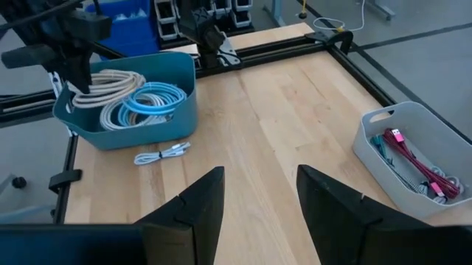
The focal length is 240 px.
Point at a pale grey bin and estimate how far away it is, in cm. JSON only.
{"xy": [443, 146], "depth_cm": 44.1}
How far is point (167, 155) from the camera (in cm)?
50.9
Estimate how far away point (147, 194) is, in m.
0.46
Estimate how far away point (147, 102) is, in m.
0.59
